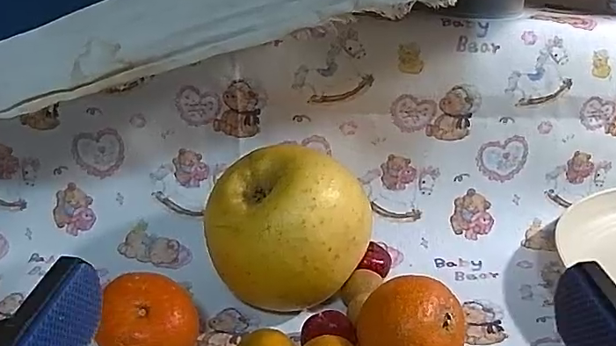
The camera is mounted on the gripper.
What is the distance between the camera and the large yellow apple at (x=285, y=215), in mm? It's 241 mm away.
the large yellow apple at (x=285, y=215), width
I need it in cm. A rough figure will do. Probably around 8 cm.
